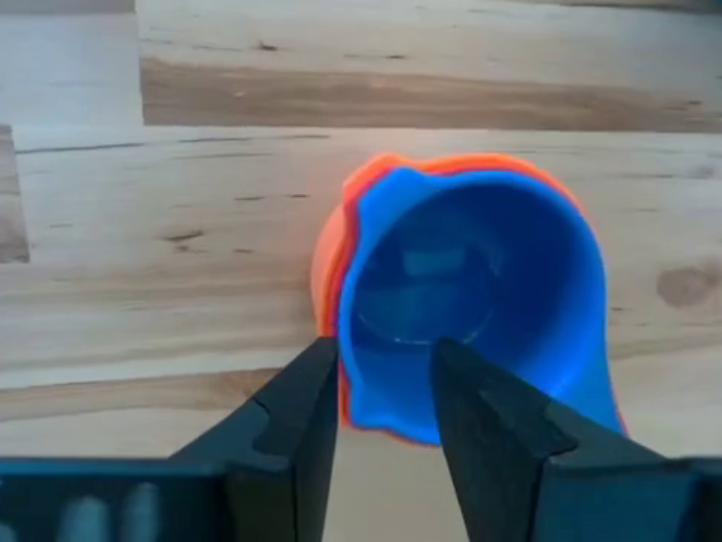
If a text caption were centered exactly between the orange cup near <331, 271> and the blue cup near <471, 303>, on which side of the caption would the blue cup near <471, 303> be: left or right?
right
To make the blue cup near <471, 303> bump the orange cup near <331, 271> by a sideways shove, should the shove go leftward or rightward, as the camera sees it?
leftward
